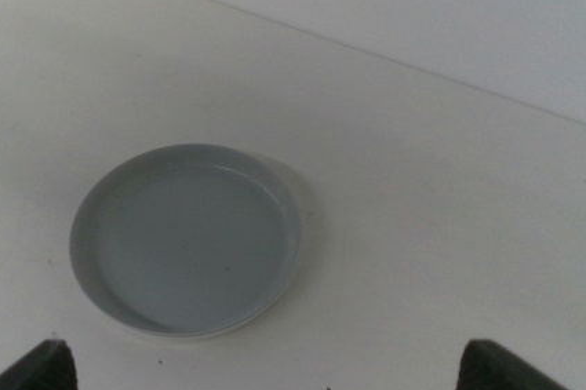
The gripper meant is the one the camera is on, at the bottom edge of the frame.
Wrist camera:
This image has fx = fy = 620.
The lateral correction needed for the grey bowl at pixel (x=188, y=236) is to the left.
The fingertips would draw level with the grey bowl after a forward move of 375 mm.
